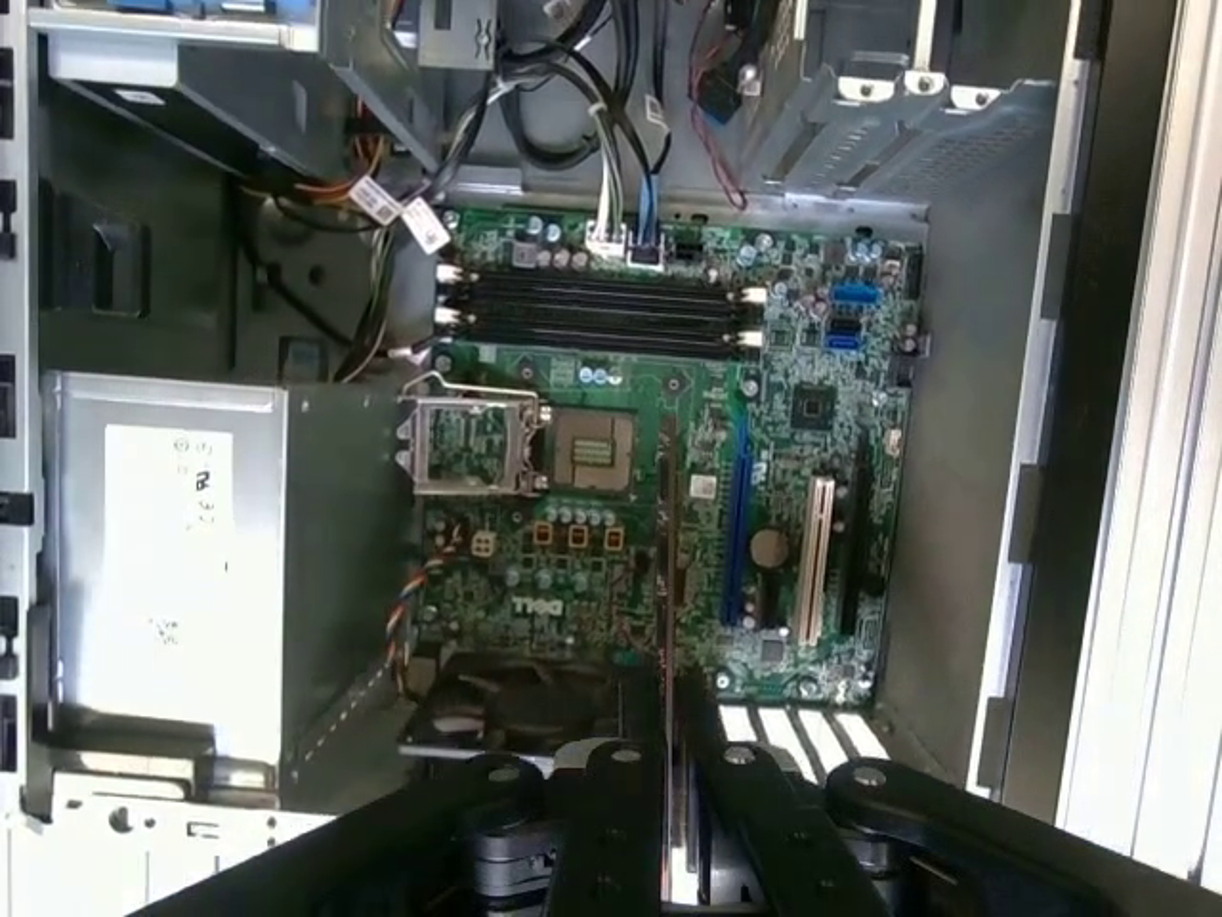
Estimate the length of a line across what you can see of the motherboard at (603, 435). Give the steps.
Real size ~ 24.6 cm
Edges: (415, 408), (899, 479)
Size in the image = sqrt((899 - 415)**2 + (479 - 408)**2) = 489 px
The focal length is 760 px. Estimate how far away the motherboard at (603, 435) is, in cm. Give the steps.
Depth = focal length * real size / size in the image = 760 * 24.6 / 489 = 38.2 cm
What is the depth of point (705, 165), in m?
0.376
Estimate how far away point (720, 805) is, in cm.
10.2
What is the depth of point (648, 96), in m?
0.360
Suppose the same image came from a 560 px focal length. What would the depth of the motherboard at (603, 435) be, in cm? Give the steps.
Depth = focal length * real size / size in the image = 560 * 24.6 / 489 = 28.2 cm
